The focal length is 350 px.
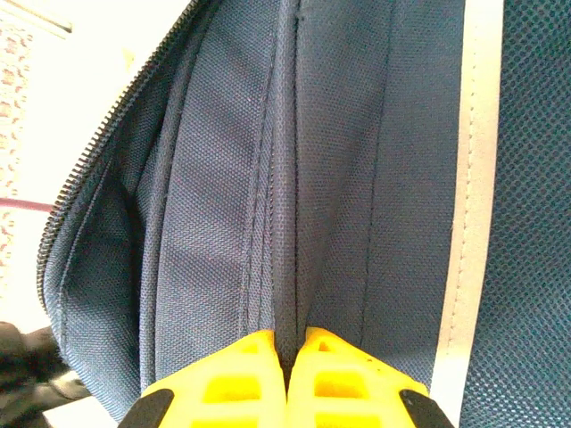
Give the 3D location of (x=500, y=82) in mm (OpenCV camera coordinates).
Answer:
(60, -38, 97)

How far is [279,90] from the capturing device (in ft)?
0.285

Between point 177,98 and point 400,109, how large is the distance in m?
0.071

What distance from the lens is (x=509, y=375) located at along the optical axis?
0.321 ft

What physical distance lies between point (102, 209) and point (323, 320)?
8.0 cm

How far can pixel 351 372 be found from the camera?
70 millimetres

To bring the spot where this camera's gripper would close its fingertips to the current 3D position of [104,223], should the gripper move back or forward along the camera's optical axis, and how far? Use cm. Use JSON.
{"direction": "forward", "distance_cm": 2.4}

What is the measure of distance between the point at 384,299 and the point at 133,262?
0.085 m

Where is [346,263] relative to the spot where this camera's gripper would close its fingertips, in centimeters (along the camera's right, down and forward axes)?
(1.8, -2.2, 1.3)

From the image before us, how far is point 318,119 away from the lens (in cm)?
9.1

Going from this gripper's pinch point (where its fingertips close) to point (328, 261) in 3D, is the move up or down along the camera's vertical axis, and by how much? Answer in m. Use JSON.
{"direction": "up", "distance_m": 0.022}

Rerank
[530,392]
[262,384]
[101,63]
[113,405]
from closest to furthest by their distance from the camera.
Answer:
[262,384], [530,392], [113,405], [101,63]

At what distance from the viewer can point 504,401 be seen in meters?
0.098

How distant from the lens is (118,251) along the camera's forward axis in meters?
0.121

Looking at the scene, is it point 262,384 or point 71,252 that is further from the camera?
point 71,252

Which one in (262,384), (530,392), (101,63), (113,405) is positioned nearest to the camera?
(262,384)

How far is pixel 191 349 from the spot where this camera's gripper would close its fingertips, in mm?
35

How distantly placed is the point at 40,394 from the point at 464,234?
0.256 m

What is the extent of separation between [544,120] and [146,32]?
579 millimetres

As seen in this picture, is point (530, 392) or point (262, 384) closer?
point (262, 384)

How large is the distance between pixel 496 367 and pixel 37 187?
2.653 ft

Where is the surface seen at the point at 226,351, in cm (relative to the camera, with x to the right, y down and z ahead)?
(-1.3, 3.0, 7.8)

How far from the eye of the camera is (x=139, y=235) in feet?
0.396

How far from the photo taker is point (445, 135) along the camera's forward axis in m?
0.103

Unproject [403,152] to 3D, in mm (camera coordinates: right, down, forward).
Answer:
(36, -20, 106)

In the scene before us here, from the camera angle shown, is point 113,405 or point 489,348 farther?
point 113,405

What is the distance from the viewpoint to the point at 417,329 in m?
0.105
